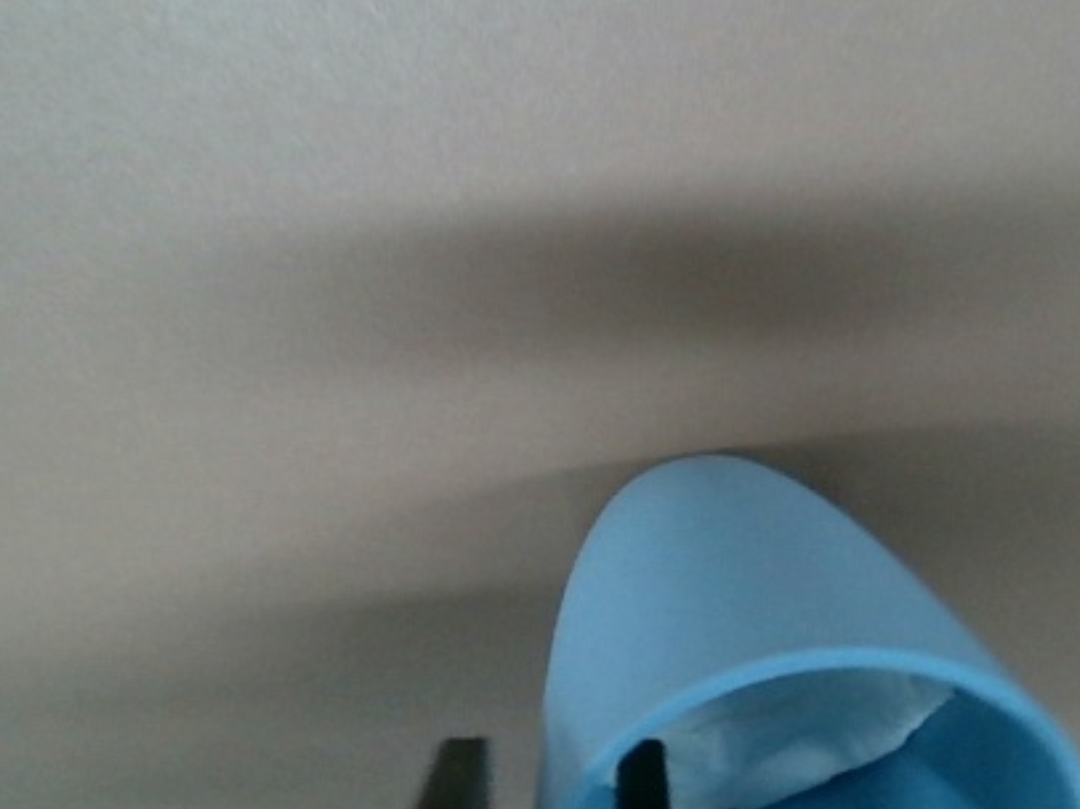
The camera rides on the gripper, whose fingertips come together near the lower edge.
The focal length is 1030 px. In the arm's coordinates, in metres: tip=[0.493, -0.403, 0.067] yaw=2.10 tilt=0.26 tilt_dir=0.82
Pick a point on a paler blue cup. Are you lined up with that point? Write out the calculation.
Paler blue cup: pixel (722, 578)
Going straight down, the gripper lands at: (550, 800)
Error right in the picture ≈ 0.027 m
Error up in the picture ≈ 0.036 m
Picture right, in the arm's axes = (cos(yaw), sin(yaw)) = (cos(2.10), sin(2.10)) = (-0.505, 0.863)
Picture up, in the arm's axes = (-sin(yaw), cos(yaw)) = (-0.863, -0.505)
Move = error right × picture right + error up × picture up = 0.027 × (-0.505, 0.863) + 0.036 × (-0.863, -0.505) = (-0.045, 0.005) m
New position = tip + move = (0.493, -0.403) + (-0.045, 0.005) = (0.448, -0.398) m
Distance to move = √((-0.045)² + 0.005²) = 0.045 m
Lined up (within 0.02 m)? 0.045 ≥ 0.02, so no
